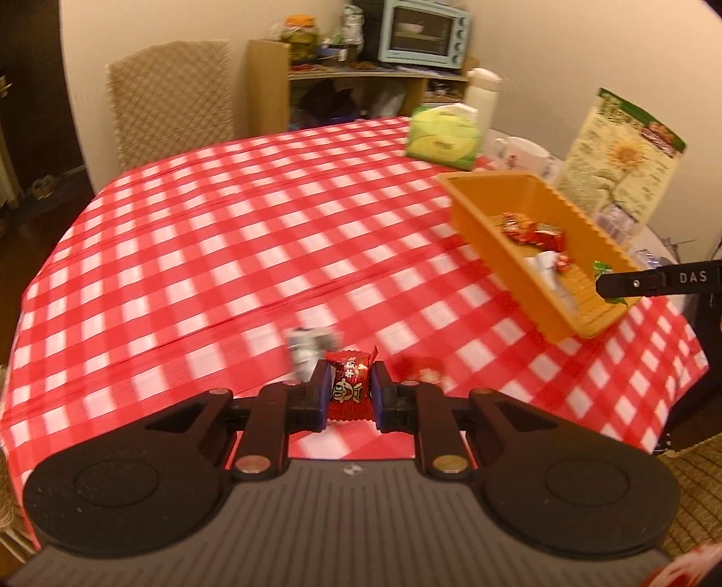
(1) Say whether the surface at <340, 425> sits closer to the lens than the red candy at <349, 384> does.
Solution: no
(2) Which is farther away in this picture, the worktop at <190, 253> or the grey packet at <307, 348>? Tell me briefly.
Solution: the worktop
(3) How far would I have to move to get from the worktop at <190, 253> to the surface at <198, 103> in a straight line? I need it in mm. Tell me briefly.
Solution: Just about 895 millimetres.
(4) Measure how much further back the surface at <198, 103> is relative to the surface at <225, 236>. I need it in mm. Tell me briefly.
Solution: Approximately 557 millimetres.
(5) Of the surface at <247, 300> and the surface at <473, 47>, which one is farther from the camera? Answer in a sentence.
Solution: It would be the surface at <473, 47>.
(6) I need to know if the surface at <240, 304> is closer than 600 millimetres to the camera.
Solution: yes
